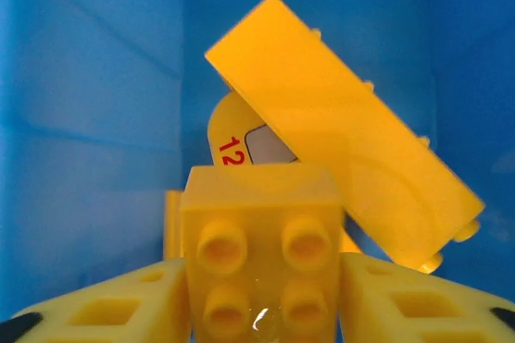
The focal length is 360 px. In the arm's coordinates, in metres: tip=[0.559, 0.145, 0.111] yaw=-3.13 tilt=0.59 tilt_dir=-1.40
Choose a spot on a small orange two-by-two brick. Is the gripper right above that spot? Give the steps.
Small orange two-by-two brick: at (261, 219)
Where the gripper would land: (264, 272)
Gap right in the image ≈ 0.001 m
Gap up in the image ≈ 0.015 m
Image right, in the arm's axes = (cos(yaw), sin(yaw)) = (cos(-3.13), sin(-3.13)) = (-1.000, -0.012)
Image up, in the arm's axes = (-sin(yaw), cos(yaw)) = (0.012, -1.000)
Move = gap right × image right + gap up × image up = 0.001 × (-1.000, -0.012) + 0.015 × (0.012, -1.000) = (-0.001, -0.015) m
Target = tip + move = (0.559, 0.145) + (-0.001, -0.015) = (0.558, 0.130) m
Length of the move = √((-0.001)² + (-0.015)²) = 0.015 m
Lined up (within 0.02 m)? 0.015 < 0.02, so yes
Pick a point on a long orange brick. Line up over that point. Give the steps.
Long orange brick: at (344, 135)
Where the gripper would land: (264, 272)
Gap right in the image ≈ 0.023 m
Gap up in the image ≈ 0.038 m
Image right, in the arm's axes = (cos(yaw), sin(yaw)) = (cos(-3.13), sin(-3.13)) = (-1.000, -0.012)
Image up, in the arm's axes = (-sin(yaw), cos(yaw)) = (0.012, -1.000)
Move = gap right × image right + gap up × image up = 0.023 × (-1.000, -0.012) + 0.038 × (0.012, -1.000) = (-0.023, -0.038) m
Target = tip + move = (0.559, 0.145) + (-0.023, -0.038) = (0.536, 0.107) m
Length of the move = √((-0.023)² + (-0.038)²) = 0.044 m
Lined up to begin with (within 0.02 m)? 0.044 ≥ 0.02, so no
